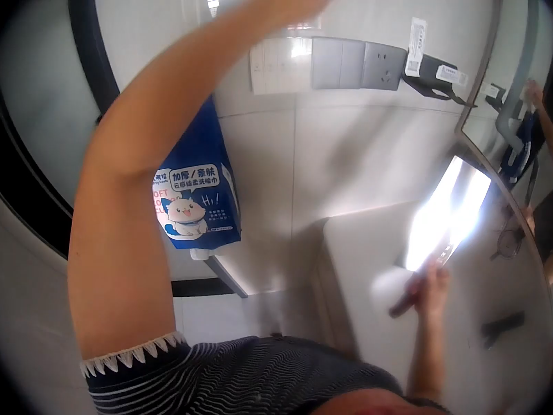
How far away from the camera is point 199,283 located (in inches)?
49.98

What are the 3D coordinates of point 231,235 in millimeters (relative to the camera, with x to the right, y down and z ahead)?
(-89, 56, 416)

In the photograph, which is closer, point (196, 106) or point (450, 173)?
point (196, 106)

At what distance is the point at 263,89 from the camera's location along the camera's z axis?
27.7cm

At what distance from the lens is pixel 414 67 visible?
0.260 m

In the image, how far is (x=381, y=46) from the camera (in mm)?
232

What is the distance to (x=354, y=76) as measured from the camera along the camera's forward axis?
0.268 m

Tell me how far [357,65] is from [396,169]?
0.320 meters

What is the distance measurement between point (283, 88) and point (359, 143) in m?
0.211

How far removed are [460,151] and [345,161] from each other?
1.447 ft

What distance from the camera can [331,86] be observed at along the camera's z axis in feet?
0.912

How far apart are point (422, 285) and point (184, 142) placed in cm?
44.4

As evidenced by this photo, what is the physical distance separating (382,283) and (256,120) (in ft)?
1.582

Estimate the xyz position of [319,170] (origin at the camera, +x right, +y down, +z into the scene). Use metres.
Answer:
(0.095, -0.081, 0.461)

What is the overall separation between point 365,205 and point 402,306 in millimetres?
327

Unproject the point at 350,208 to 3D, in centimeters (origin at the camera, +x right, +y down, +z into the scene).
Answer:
(20.8, 0.4, 57.4)

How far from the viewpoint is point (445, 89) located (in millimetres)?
284

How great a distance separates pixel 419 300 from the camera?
27.7 centimetres

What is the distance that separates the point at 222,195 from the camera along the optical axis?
34.3 centimetres
